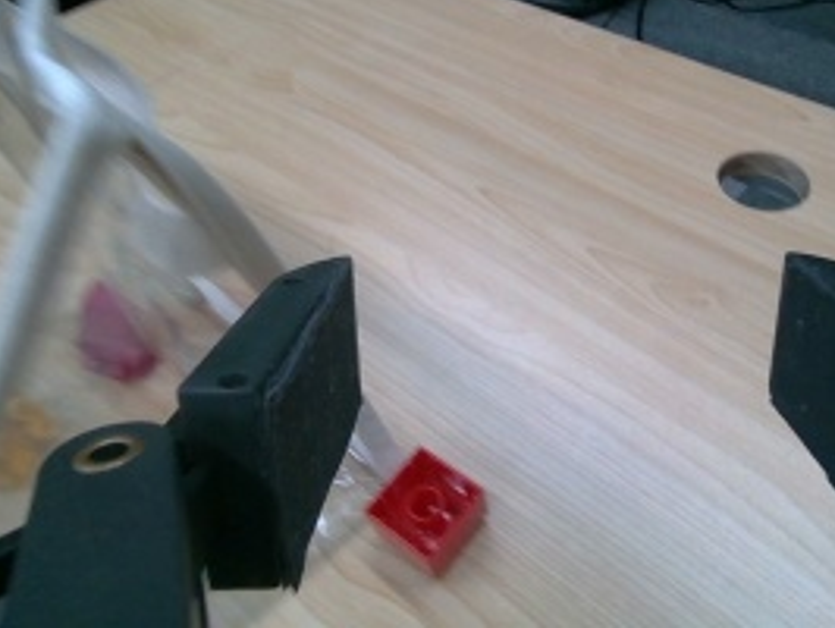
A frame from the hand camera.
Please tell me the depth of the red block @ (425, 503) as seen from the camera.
24.9 cm, roughly.
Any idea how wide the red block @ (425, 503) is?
The red block @ (425, 503): about 3.5 cm.
